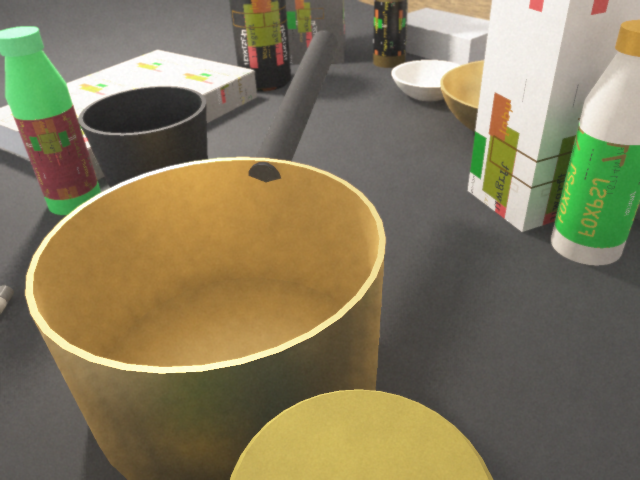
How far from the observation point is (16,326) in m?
0.368

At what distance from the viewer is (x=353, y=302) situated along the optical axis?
0.232 metres

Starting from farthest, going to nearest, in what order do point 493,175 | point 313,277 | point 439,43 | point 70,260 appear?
point 439,43
point 493,175
point 313,277
point 70,260

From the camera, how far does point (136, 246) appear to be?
0.343m

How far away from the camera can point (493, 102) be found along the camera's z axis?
1.371 feet

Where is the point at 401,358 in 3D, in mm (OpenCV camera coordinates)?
(48, 70, 331)

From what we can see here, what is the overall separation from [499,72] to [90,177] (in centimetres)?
34.0

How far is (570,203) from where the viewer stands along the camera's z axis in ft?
1.254

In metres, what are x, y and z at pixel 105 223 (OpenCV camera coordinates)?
(-0.122, -0.009, 0.319)

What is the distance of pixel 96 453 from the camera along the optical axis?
288 mm

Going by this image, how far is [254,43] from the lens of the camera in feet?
2.138

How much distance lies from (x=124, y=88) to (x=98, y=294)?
14.78 inches

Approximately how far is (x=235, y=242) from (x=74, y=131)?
0.601 ft

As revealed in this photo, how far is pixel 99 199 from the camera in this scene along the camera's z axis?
1.021 ft

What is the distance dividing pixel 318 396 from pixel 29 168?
478mm

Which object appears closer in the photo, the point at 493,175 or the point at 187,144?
the point at 187,144

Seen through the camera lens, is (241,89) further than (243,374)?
Yes
